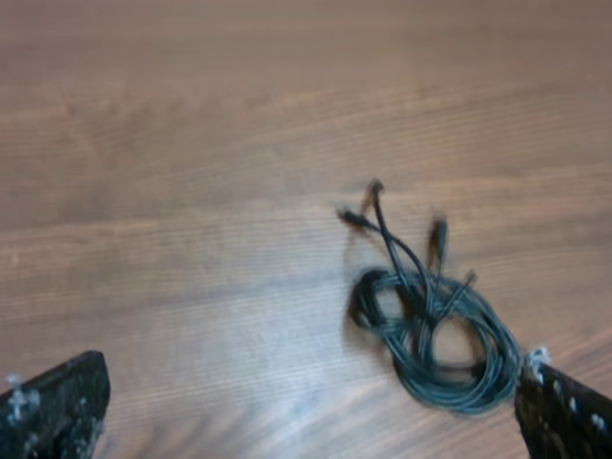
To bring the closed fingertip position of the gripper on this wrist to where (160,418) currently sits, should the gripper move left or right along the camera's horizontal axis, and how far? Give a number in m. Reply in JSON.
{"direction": "left", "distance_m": 0.103}

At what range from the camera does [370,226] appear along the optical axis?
0.37m

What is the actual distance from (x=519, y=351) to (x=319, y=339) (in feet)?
0.56

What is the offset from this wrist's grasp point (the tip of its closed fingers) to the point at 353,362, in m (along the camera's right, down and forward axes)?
(0.035, 0.070, 0.226)

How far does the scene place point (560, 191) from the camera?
42.2cm

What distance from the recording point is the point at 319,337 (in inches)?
12.81

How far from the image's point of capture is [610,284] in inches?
15.05

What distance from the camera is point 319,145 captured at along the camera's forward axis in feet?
1.32

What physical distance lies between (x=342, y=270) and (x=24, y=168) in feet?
0.91

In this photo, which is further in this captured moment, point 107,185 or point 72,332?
point 107,185

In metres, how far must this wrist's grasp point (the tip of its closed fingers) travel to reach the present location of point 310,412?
0.23

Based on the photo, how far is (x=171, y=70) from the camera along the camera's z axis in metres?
0.42

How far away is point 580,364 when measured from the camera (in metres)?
0.34

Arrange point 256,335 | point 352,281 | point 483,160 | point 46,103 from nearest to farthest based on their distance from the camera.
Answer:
point 256,335 < point 352,281 < point 46,103 < point 483,160

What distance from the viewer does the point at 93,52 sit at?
0.41 meters

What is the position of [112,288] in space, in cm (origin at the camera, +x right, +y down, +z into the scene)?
(-14.7, 4.5, 32.0)

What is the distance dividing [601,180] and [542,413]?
17.85 inches

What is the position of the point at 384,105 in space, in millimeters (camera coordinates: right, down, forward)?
(83, -132, 437)

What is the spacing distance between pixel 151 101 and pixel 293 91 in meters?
0.14

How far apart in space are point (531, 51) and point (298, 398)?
497mm

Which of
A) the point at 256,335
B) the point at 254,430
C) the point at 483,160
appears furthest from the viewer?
the point at 483,160

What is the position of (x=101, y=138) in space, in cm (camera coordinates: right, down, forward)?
(-18.1, -8.1, 37.3)

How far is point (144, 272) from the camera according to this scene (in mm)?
328

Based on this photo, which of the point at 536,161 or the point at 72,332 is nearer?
the point at 72,332

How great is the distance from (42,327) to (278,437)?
0.612 ft

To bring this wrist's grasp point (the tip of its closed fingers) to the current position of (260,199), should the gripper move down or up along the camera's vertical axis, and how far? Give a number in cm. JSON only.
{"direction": "up", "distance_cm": 6.0}
